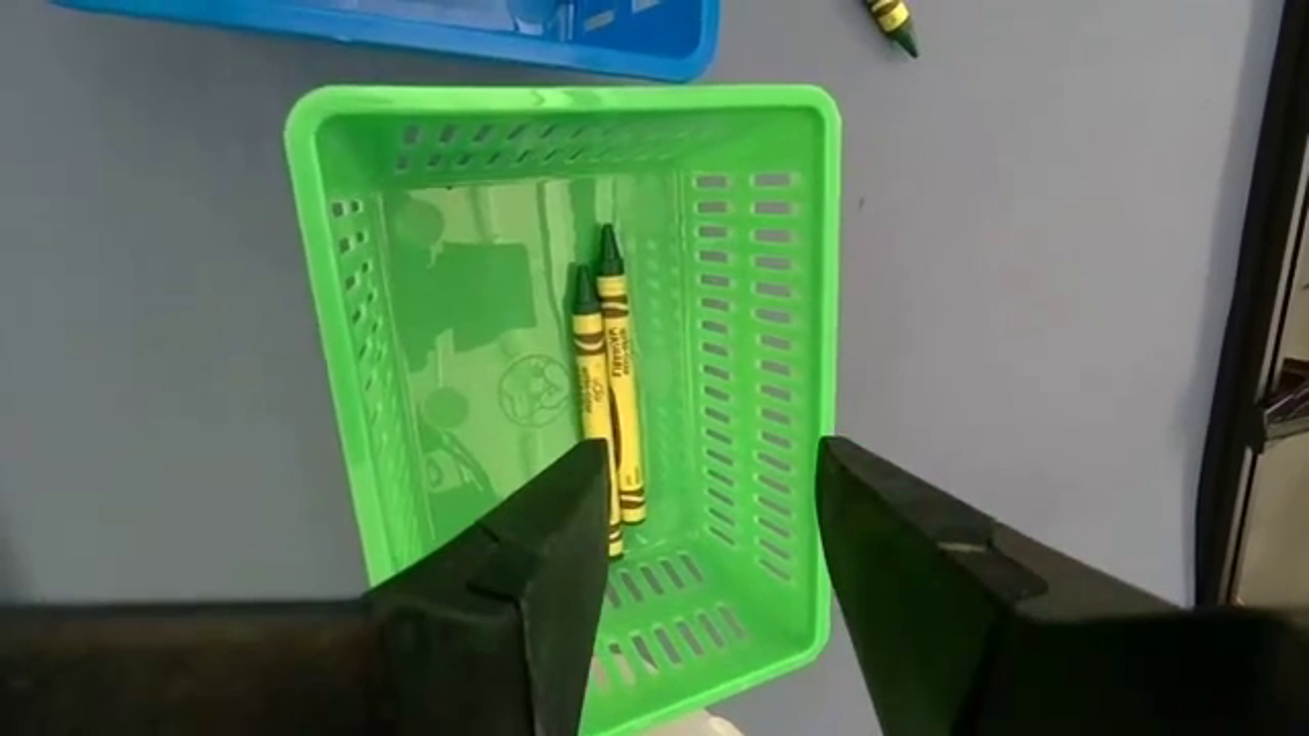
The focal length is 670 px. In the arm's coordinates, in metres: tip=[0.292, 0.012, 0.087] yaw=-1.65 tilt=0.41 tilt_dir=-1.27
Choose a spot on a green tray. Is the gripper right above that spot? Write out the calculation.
Green tray: at (563, 101)
Where the gripper would land: (571, 369)
Error right in the image ≈ -0.014 m
Error up in the image ≈ 0.063 m
Image right, in the arm's axes = (cos(yaw), sin(yaw)) = (cos(-1.65), sin(-1.65)) = (-0.079, -0.997)
Image up, in the arm's axes = (-sin(yaw), cos(yaw)) = (0.997, -0.079)
Move = error right * image right + error up * image up = -0.014 * (-0.079, -0.997) + 0.063 * (0.997, -0.079) = (0.064, 0.009) m
Target = tip + move = (0.292, 0.012) + (0.064, 0.009) = (0.356, 0.021) m
Length of the move = sqrt(0.064^2 + 0.009^2) = 0.065 m
Lined up (within 0.02 m)? 0.065 >= 0.02, so no
